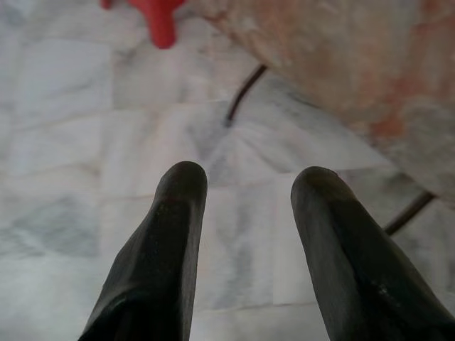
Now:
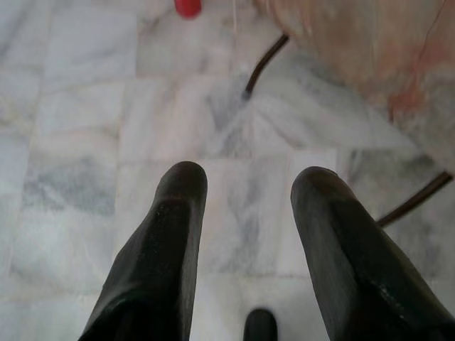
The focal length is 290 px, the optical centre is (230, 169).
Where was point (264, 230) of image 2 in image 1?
[257, 259]
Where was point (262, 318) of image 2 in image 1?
out of view
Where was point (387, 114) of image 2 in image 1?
[368, 139]
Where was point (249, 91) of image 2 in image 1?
[230, 119]
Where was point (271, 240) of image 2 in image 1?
[264, 269]
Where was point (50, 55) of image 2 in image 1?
[21, 92]
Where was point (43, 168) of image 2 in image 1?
[18, 211]
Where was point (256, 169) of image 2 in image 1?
[243, 197]
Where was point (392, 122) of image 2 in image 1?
[374, 146]
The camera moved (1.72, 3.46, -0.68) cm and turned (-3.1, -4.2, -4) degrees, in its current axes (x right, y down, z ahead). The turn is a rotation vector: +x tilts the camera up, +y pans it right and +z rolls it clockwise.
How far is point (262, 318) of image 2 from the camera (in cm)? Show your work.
In image 1: out of view, so can't triangulate
Depth ~ 60.8 cm
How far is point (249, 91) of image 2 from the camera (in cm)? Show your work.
In image 1: (230, 119)
Lens distortion: small
With the camera's turn undone = (230, 119) rotated by (3.1, 4.2, 4) degrees = (255, 103)
Parallax in y = 103 - 91 = 12 px
Pixels from centre = 103 - 169 = -66 px
Depth = (focal length * move down - pixels from centre * move ahead) / parallax = (290 * 3.46 - (-66) * (-0.68)) / 12 = (1003.4 - 44.88) / 12 = 958.52 / 12 = 79.9 cm
